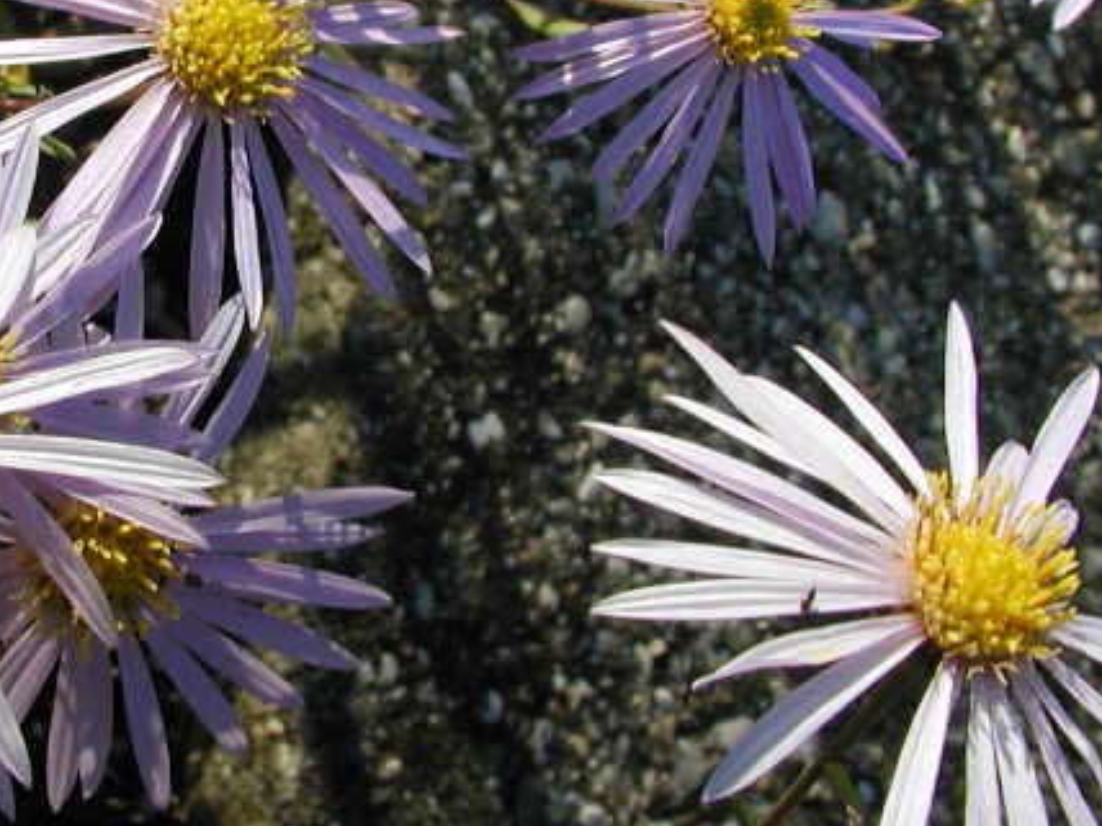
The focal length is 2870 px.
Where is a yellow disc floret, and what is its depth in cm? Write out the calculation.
Location: (992, 575)
Endpoints: (943, 477), (1020, 662)
Span in pixels = √((1020 - 943)² + (662 - 477)²) = 200 px
Actual span ≈ 1.3 cm
Depth = focal length · actual span / span in pixels = 2870 · 1.3 / 200 = 18.7 cm
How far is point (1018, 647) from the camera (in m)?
0.18
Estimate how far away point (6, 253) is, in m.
0.16
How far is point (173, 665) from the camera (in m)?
0.19
